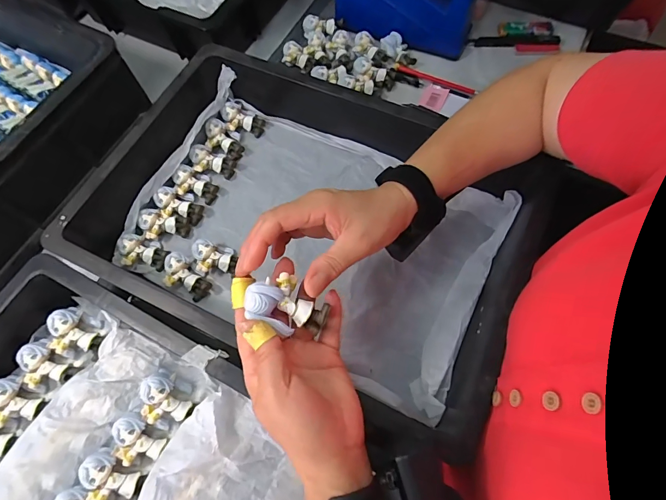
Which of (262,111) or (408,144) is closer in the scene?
(408,144)

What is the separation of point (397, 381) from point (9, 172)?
46.5 cm

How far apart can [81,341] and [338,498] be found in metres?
0.307

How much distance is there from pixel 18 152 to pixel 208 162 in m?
0.194

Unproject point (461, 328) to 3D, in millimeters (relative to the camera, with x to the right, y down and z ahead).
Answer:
(128, 79, 377)

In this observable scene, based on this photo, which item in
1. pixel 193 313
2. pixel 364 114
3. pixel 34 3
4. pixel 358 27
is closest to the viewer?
pixel 193 313

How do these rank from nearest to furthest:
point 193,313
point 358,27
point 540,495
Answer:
point 540,495 < point 193,313 < point 358,27

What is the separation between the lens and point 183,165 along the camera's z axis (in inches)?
18.99

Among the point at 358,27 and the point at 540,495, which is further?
the point at 358,27

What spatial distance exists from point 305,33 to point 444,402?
544 millimetres

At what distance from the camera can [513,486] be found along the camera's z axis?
0.765 feet

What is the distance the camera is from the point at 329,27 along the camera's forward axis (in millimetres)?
561

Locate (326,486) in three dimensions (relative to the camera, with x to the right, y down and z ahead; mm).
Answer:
(-4, 145, 232)

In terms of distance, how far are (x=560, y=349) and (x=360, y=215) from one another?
160mm

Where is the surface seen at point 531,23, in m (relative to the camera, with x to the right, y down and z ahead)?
(0.275, -0.314, 0.524)

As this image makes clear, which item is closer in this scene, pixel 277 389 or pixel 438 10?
pixel 277 389

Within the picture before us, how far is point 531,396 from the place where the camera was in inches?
9.78

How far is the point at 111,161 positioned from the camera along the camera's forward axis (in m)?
0.418

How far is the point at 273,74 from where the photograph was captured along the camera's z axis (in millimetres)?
457

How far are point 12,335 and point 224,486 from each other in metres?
0.268

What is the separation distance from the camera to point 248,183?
0.494 metres

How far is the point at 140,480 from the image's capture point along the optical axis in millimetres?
339

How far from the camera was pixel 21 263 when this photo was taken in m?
0.466
